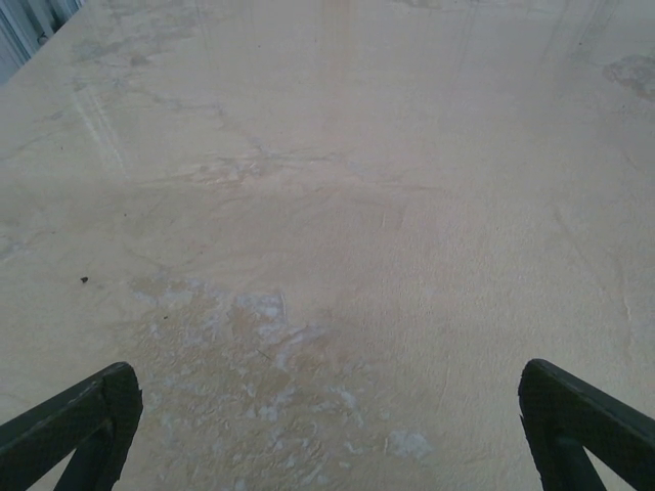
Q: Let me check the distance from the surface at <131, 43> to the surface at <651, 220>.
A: Best guess: 392 mm.
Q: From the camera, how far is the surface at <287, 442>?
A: It's about 143 mm away.
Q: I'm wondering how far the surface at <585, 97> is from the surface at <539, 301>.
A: ~184 mm
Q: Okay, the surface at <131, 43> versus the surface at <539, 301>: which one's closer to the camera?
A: The closer one is the surface at <539, 301>.
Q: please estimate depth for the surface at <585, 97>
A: I'd estimate 277 mm.
